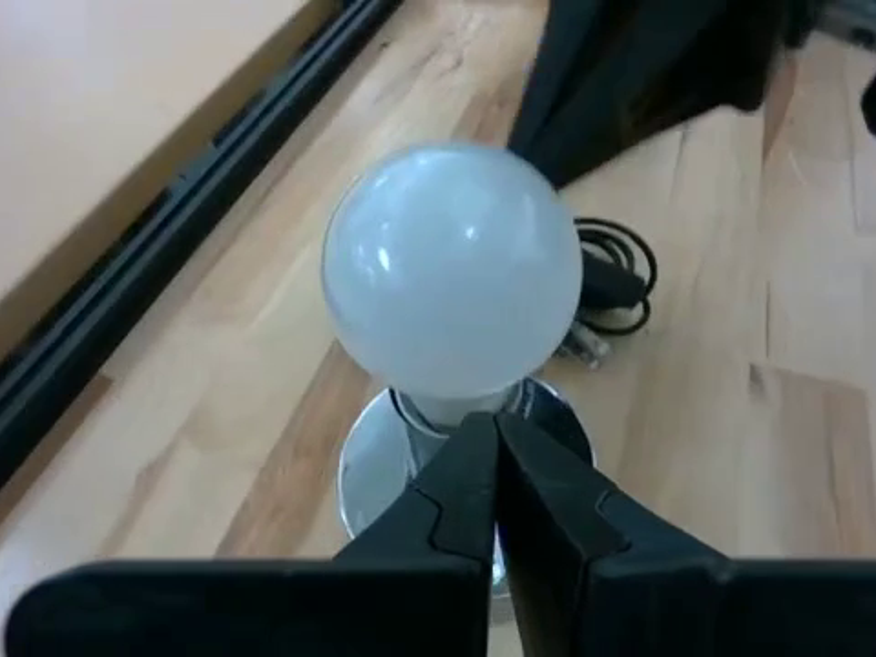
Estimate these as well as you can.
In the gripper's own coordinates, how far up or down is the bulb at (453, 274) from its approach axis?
up by 27 mm

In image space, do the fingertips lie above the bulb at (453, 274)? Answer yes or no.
no

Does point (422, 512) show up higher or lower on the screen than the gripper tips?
lower

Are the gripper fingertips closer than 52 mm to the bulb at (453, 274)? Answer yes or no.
yes

